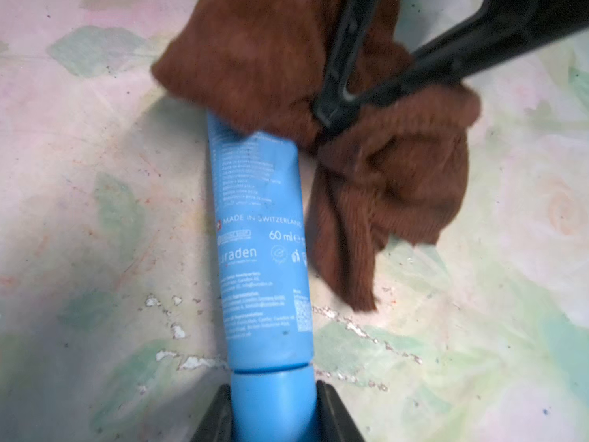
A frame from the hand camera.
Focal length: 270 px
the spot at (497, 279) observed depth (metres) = 0.125
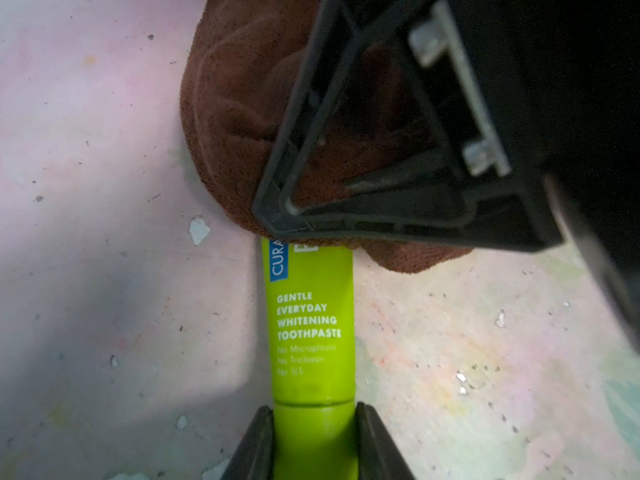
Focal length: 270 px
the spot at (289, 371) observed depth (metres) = 0.083
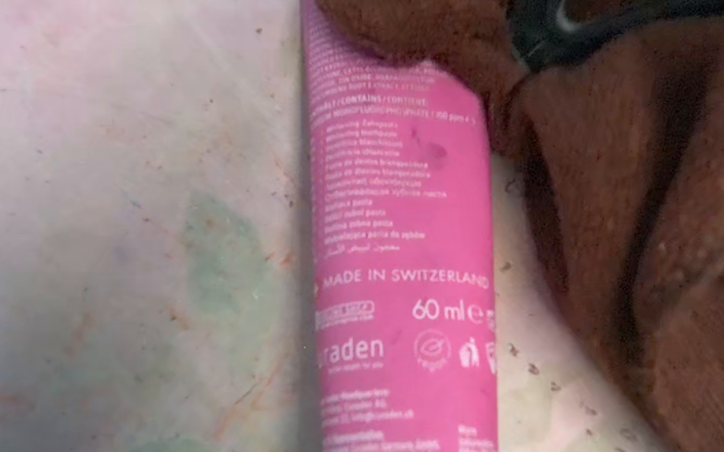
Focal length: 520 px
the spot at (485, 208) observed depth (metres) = 0.097
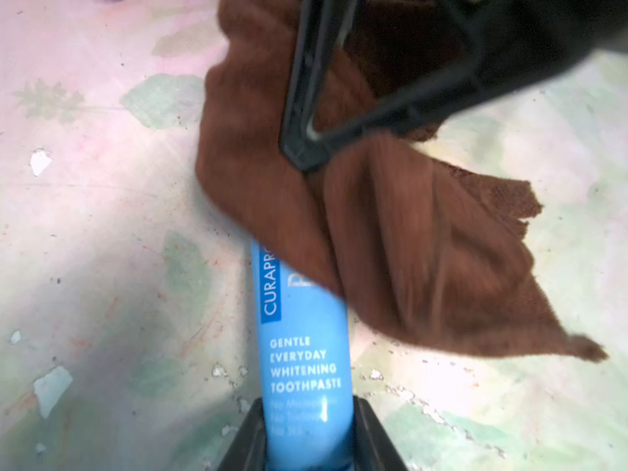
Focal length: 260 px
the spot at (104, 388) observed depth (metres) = 0.096
